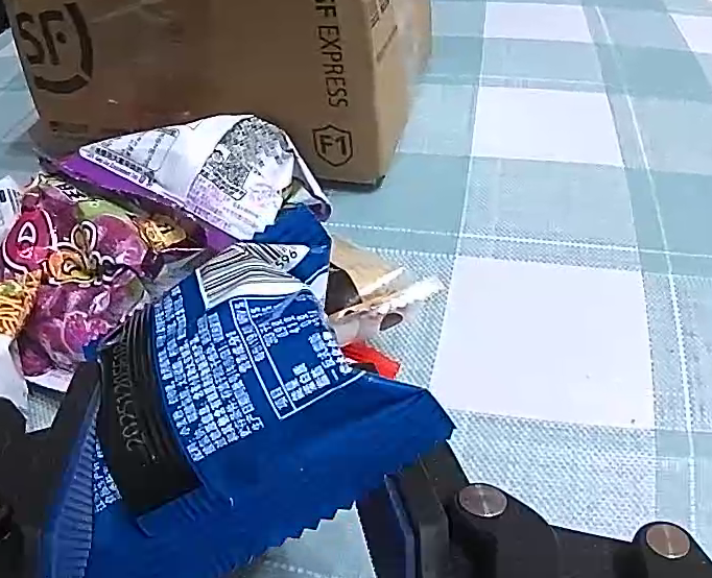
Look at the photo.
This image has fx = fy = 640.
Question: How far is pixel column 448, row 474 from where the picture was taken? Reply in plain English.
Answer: 9.3 cm from the camera.

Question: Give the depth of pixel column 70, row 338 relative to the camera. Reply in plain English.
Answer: Maybe 19.5 cm.

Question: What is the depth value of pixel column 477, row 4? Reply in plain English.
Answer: Pixel column 477, row 4 sits about 46.3 cm away.

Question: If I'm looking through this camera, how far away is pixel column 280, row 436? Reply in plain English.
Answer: The depth is 9.5 cm.

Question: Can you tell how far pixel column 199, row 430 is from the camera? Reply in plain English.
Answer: 9.7 cm, roughly.

